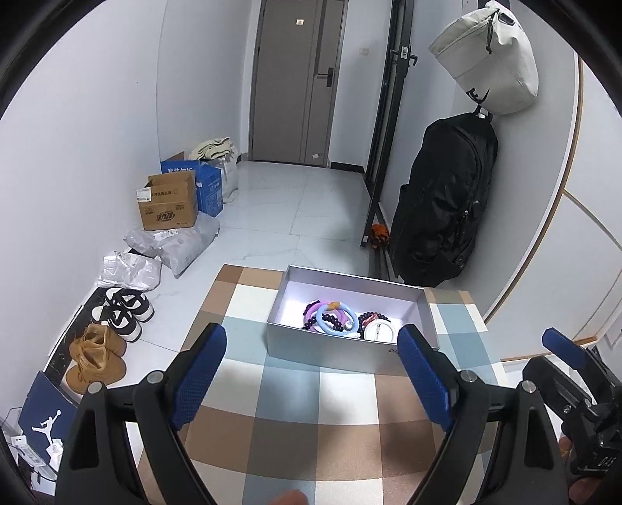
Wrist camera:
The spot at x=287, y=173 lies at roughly 2099 mm from the camera.
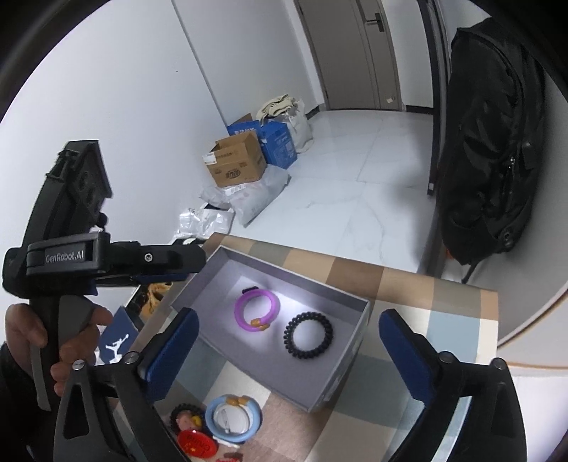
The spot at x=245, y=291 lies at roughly 250 mm from the camera.
